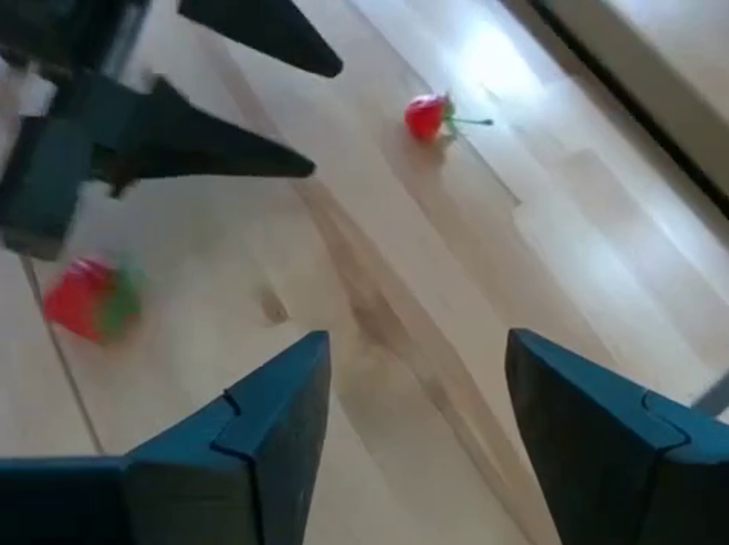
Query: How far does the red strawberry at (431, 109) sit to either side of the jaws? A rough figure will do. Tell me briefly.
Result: Just about 2 centimeters to the right.
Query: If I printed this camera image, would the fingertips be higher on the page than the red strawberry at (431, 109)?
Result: No.
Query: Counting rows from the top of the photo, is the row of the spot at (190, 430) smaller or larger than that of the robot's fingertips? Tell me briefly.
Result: The row number is larger for the spot at (190, 430).
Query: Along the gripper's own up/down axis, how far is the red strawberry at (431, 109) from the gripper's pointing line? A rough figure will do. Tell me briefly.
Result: Just 4 centimeters up.
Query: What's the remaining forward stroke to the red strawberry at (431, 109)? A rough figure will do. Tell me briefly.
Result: Around 19 centimeters to go.
